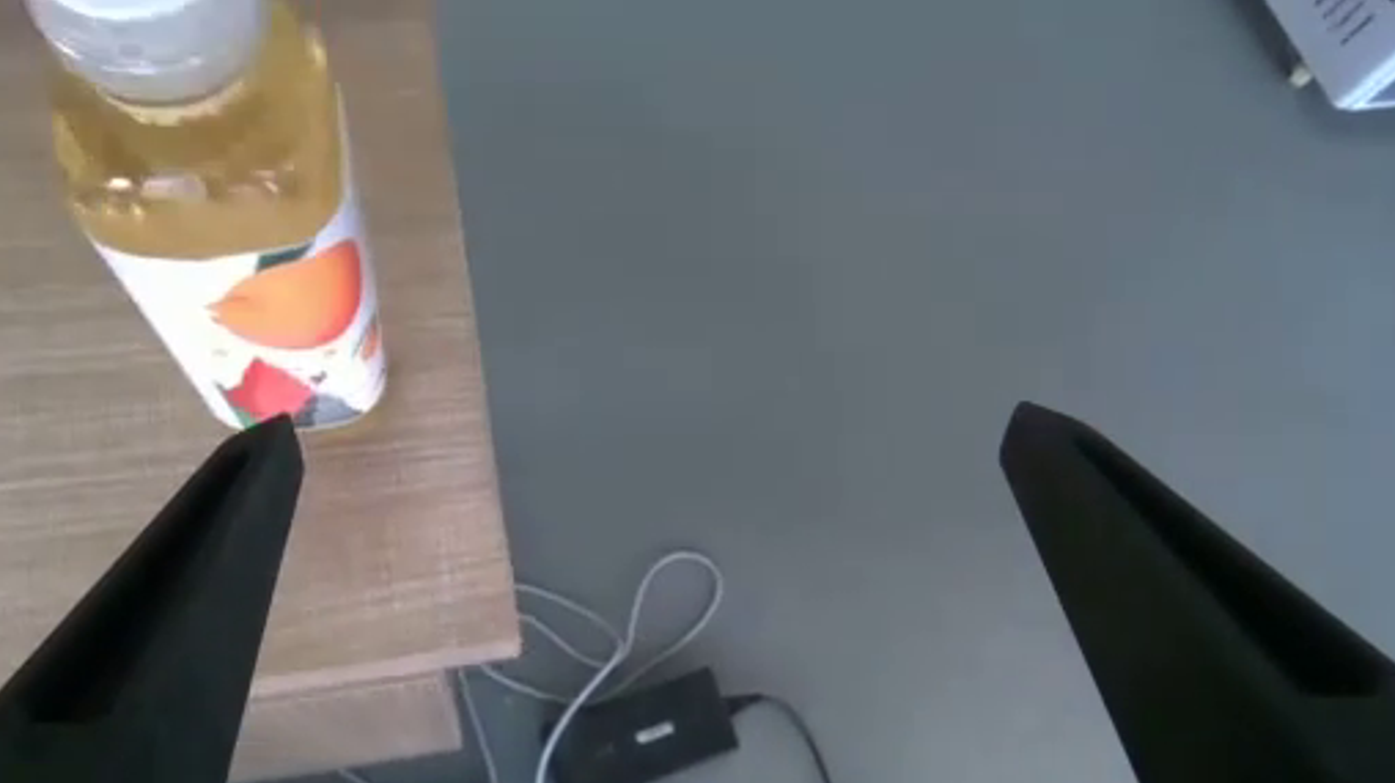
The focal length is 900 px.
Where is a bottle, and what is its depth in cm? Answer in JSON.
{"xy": [190, 86], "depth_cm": 16.8}
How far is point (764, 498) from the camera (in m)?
1.117
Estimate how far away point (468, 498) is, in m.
0.315
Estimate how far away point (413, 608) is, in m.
0.299
